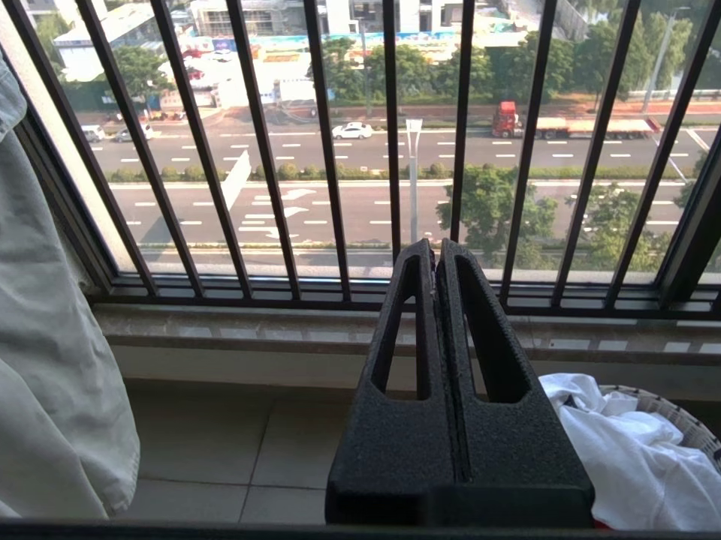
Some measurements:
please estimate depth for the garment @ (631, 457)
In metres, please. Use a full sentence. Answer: From the viewpoint of this photo, the garment @ (631, 457) is 0.798 metres away.
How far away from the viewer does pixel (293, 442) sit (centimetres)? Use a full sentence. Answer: From the lens, pixel (293, 442) is about 133.8 centimetres away.
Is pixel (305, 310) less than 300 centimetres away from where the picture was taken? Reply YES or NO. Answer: YES.
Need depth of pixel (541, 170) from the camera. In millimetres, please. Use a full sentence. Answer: The depth of pixel (541, 170) is 984 millimetres.
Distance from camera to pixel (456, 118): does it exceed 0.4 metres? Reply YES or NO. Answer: YES.
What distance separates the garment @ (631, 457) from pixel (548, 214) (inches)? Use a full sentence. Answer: The distance of the garment @ (631, 457) from pixel (548, 214) is about 20.3 inches.
